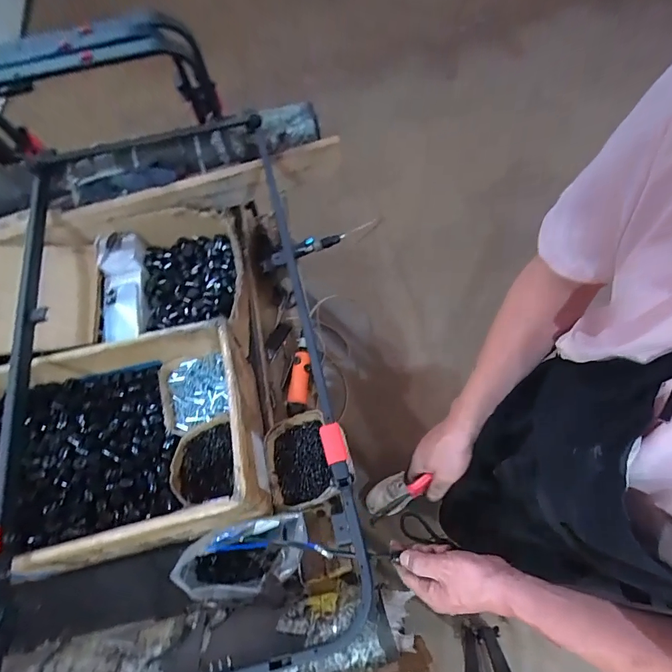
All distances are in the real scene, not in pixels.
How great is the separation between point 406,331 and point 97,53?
1503 mm

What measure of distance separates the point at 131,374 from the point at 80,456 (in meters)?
0.175

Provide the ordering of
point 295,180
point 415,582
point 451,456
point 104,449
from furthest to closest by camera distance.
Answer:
point 295,180
point 104,449
point 451,456
point 415,582

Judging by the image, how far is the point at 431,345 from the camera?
5.864 ft

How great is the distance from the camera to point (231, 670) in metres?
0.454

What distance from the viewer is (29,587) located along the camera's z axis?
71.7 cm

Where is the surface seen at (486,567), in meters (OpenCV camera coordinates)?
(0.174, 0.270, 0.435)

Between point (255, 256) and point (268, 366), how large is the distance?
1.023 ft

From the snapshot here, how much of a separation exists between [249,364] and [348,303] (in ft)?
3.386

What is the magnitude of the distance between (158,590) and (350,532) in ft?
1.596

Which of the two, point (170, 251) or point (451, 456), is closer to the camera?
point (451, 456)

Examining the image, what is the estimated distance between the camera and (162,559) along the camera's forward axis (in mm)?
756

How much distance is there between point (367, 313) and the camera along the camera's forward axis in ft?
6.446

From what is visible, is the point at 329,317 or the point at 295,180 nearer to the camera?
the point at 295,180

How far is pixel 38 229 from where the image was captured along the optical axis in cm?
92.8

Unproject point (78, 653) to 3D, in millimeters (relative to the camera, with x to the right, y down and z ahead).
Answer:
(-334, 415, 506)

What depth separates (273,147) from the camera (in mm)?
1094

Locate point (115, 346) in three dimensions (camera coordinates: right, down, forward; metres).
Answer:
(-0.400, 0.026, 0.767)

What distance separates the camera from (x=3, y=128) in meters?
1.085

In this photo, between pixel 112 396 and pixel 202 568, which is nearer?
pixel 202 568

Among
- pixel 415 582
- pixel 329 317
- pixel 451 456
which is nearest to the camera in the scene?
pixel 415 582

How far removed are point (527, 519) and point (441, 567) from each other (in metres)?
0.213

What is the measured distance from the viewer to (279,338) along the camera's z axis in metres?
1.007
